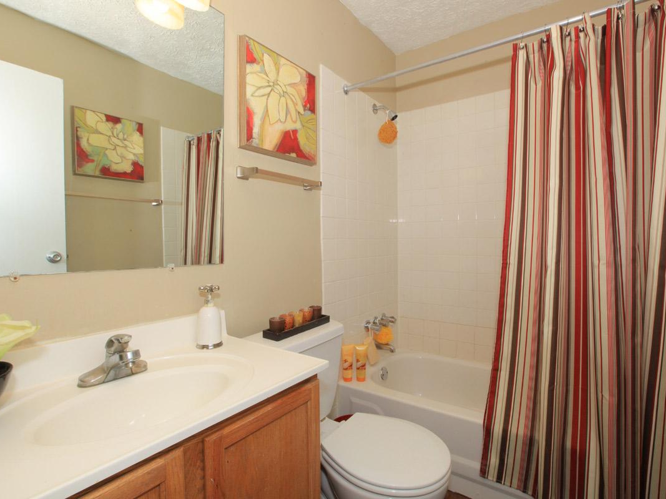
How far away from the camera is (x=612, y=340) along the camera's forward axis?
1.22 metres

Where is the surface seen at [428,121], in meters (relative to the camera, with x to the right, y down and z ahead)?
(0.66, -0.89, 2.36)

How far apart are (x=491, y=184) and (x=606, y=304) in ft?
3.50

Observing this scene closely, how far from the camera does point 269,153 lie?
1.48 meters

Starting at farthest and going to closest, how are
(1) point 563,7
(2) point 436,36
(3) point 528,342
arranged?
(2) point 436,36
(1) point 563,7
(3) point 528,342

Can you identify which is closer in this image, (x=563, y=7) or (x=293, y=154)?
(x=293, y=154)

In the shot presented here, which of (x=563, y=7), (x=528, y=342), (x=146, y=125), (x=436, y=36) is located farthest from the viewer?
(x=436, y=36)

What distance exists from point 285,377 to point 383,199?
166cm

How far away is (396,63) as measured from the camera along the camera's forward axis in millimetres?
2511

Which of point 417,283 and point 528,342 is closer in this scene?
point 528,342

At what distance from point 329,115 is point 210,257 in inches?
40.2

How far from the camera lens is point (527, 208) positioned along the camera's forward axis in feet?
4.69

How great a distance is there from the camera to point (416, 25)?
2.12 meters

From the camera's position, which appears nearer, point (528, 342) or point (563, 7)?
point (528, 342)

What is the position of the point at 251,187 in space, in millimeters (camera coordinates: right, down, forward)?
(-328, -252, 1420)

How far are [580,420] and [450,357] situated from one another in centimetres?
96

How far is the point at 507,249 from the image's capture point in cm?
147

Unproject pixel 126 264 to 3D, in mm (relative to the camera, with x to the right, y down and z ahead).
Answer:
(-603, 43, 1046)

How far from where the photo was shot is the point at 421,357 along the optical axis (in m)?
2.28

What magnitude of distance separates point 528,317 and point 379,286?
991 mm

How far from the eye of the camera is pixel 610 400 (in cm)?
123

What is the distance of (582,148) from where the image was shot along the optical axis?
1.33m

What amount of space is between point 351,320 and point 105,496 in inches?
60.0
